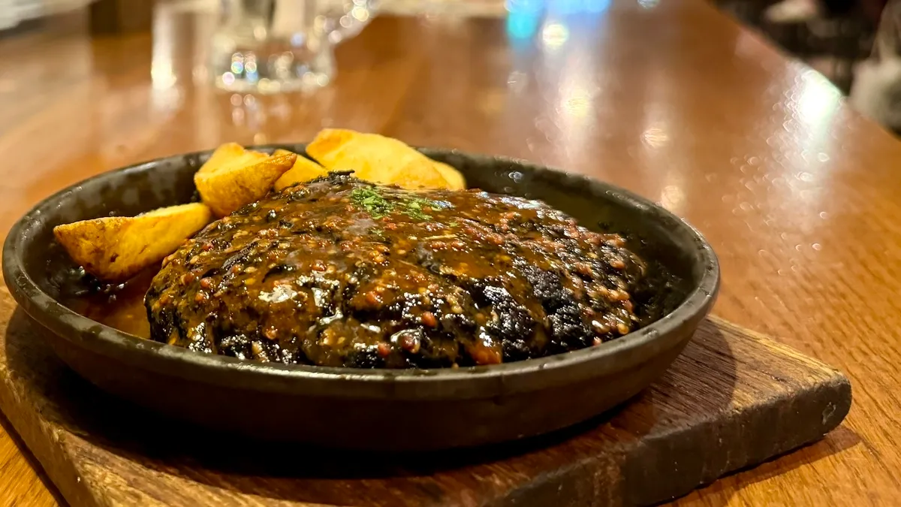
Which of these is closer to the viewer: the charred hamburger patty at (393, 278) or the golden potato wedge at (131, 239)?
The charred hamburger patty.
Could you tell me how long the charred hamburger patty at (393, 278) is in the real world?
That's around 13.0 cm.
